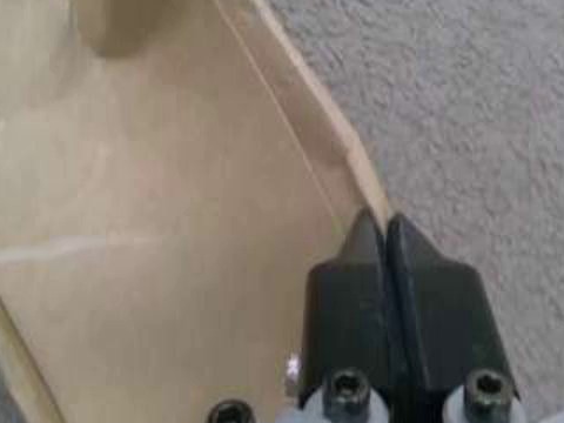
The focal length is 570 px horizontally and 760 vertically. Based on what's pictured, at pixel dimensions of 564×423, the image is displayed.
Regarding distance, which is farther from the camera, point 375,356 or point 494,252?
point 494,252

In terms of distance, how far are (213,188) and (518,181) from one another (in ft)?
0.398

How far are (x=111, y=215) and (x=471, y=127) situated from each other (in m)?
0.139

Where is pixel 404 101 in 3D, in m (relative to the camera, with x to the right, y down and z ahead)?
(0.049, -0.032, 0.226)

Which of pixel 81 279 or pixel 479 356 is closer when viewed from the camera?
pixel 479 356

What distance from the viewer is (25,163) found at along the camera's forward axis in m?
0.176

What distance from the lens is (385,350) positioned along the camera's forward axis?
100 millimetres

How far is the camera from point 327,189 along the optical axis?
16.6 cm

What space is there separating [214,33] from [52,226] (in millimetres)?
63

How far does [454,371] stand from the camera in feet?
0.312

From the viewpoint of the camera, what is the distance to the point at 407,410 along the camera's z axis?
0.313 feet

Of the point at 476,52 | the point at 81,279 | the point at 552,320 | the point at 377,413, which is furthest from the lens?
the point at 476,52

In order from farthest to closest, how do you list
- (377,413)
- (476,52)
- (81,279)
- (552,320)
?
(476,52)
(552,320)
(81,279)
(377,413)

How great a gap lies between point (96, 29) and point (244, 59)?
1.89 inches

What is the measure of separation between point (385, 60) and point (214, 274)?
10.5 centimetres

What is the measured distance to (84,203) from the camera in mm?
176

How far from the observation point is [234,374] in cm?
16.6

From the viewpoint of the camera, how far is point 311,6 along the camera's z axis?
0.238 metres

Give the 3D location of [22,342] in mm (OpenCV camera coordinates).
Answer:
(-71, 27, 162)

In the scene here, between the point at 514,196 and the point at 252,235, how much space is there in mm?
108

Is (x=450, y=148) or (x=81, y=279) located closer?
(x=81, y=279)

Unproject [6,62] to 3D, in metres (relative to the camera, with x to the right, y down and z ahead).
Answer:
(-0.083, -0.033, 0.182)

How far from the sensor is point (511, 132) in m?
0.229
